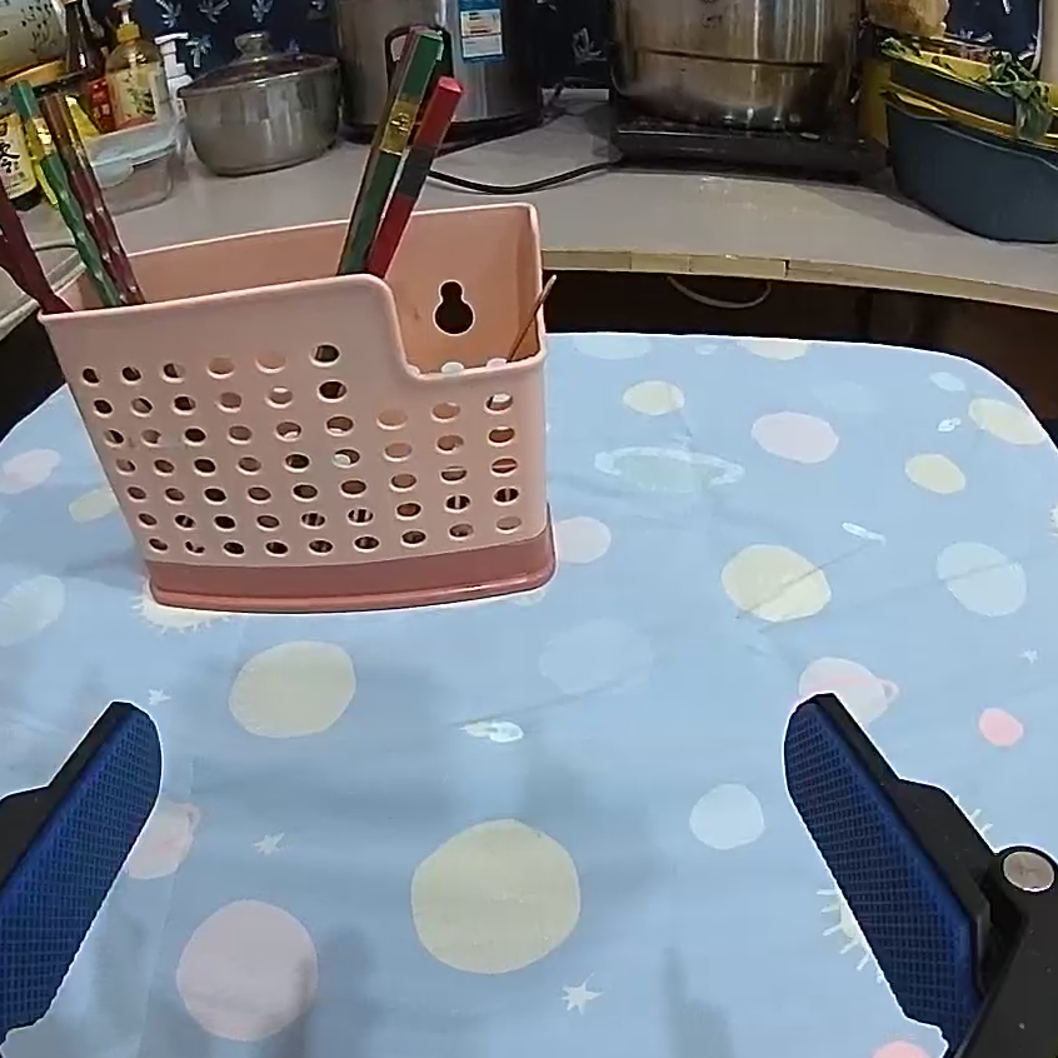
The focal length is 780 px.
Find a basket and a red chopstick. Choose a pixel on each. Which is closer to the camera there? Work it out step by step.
Basket: pixel (284, 437), depth ≈ 27.8 cm
Red chopstick: pixel (444, 98), depth ≈ 18.9 cm
Compare the depths: 18.9 < 27.8
Closer: red chopstick
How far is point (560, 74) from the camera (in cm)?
101.5
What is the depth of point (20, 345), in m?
0.584
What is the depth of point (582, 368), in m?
0.469
